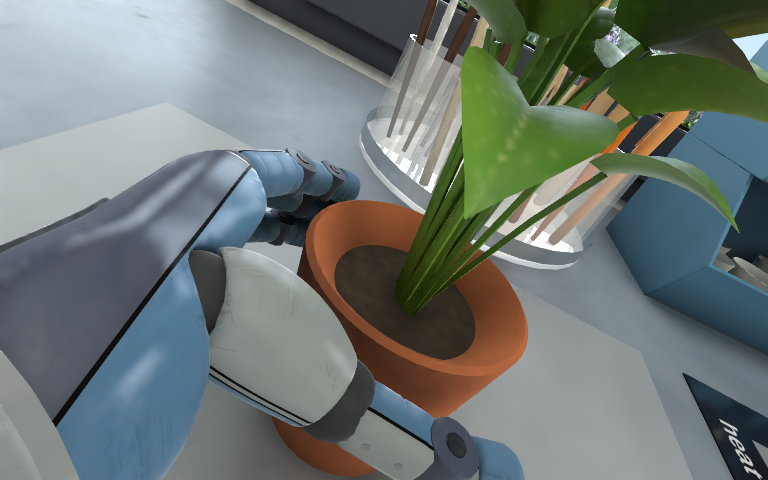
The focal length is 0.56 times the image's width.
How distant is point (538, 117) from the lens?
0.073 metres

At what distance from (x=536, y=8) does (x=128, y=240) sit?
89 millimetres

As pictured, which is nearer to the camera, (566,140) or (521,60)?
(566,140)

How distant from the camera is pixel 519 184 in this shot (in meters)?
0.061

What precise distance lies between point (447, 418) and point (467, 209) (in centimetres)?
6.5

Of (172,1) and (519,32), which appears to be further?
(172,1)

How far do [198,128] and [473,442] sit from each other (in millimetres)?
289

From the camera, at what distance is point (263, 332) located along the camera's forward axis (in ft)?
0.255

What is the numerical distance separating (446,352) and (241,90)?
351mm

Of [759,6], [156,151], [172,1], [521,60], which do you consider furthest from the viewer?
[521,60]

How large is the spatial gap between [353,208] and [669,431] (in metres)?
0.248

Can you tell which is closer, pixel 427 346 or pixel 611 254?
pixel 427 346

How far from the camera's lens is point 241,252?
0.272 feet

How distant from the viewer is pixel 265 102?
40.5 cm

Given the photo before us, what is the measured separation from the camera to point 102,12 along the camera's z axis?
409 mm

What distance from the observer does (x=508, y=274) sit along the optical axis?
341mm

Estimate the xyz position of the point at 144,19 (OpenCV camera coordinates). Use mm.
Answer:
(-240, -221, 441)

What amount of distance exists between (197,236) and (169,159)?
0.216m

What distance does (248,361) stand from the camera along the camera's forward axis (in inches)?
3.06

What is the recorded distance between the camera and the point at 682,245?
0.407 meters

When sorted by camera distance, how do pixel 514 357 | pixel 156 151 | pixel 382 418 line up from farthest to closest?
pixel 156 151, pixel 514 357, pixel 382 418

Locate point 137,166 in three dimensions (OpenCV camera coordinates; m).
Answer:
(-0.141, -0.042, 0.250)

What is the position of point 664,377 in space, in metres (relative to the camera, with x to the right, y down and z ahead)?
(0.203, 0.100, 0.318)
